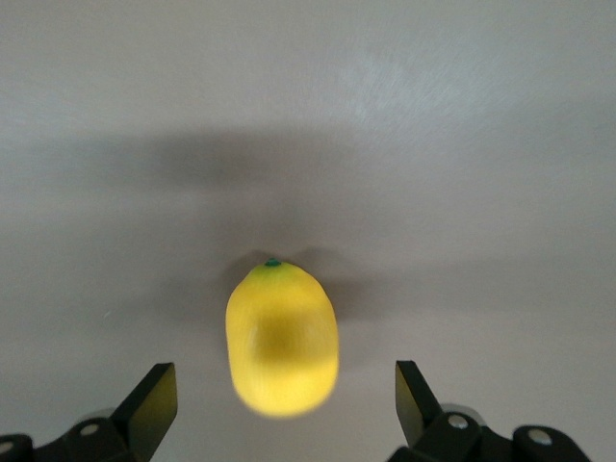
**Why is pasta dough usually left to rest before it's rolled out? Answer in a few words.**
To relax the gluten

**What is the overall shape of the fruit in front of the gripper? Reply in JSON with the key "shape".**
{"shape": "oval"}

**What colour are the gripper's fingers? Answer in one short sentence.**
The gripper's fingers are black.

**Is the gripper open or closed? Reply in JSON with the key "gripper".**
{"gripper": "open"}

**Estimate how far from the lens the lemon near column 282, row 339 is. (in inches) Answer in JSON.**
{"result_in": 7.3}

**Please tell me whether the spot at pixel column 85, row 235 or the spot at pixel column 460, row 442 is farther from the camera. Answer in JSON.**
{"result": "spot at pixel column 85, row 235"}

